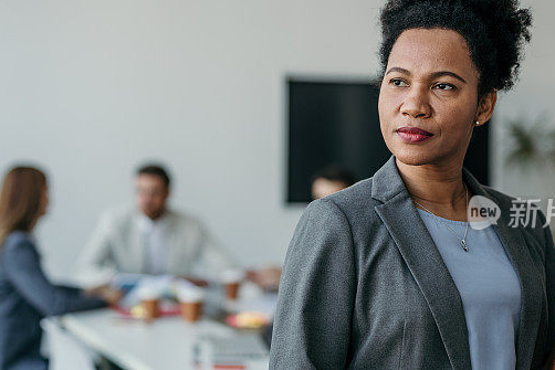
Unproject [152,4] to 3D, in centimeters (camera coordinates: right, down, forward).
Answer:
(-84, -121, 533)

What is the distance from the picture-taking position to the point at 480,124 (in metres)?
1.13

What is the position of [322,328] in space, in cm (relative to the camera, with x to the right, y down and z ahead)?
(6, 19, 102)

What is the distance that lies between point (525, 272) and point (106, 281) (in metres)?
2.78

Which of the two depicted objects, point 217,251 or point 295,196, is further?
point 295,196

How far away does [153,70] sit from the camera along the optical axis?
17.5 feet

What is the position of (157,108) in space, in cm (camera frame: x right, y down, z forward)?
(-81, -52, 535)

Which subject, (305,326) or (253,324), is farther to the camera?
(253,324)

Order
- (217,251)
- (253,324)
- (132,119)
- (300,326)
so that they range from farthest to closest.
(132,119), (217,251), (253,324), (300,326)

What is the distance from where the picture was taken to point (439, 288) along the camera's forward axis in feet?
3.37

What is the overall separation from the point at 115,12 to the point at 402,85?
4502 mm

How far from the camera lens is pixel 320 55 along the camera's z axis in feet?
18.4

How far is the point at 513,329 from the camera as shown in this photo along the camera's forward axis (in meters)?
1.09

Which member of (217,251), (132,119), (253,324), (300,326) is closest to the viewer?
(300,326)

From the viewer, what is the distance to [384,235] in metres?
1.06

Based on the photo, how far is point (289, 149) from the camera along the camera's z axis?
5560 millimetres

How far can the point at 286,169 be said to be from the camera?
5.55 metres

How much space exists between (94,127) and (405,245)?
4465 mm

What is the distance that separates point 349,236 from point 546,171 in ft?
17.0

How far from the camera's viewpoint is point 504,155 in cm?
583

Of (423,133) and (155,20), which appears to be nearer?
(423,133)

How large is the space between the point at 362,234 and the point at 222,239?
4443mm

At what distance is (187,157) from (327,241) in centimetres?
443
